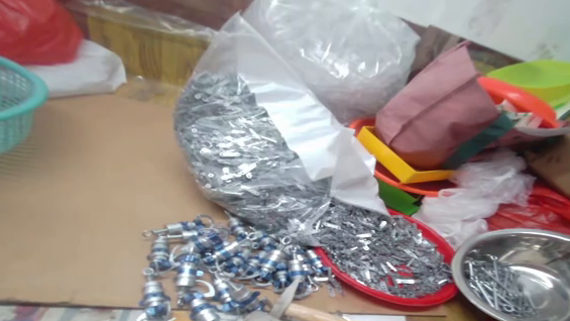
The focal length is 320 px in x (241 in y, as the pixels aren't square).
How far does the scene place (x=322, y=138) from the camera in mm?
474

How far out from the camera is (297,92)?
505 millimetres

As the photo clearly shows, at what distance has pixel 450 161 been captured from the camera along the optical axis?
1.618 ft

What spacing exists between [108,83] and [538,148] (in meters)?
0.756

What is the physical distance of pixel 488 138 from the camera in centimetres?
43.3

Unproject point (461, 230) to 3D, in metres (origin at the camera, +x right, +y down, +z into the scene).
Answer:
(0.282, 0.140, 0.471)

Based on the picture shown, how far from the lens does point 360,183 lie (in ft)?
1.532

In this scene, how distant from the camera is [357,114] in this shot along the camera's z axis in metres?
0.627

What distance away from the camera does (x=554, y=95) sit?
0.593 metres

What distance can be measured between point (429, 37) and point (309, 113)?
404 mm

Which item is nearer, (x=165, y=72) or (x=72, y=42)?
(x=72, y=42)

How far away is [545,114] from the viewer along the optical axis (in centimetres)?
48.8

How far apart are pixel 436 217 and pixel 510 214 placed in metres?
0.120

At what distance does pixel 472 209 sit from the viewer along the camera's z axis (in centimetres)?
47.0

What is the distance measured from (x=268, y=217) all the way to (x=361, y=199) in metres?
0.150

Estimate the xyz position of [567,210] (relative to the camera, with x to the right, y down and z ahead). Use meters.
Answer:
(0.442, 0.095, 0.459)

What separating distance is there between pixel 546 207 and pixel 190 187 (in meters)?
0.572

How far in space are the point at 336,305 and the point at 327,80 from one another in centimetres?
42.6

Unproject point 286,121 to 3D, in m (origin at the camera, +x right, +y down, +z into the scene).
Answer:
(0.004, -0.064, 0.470)
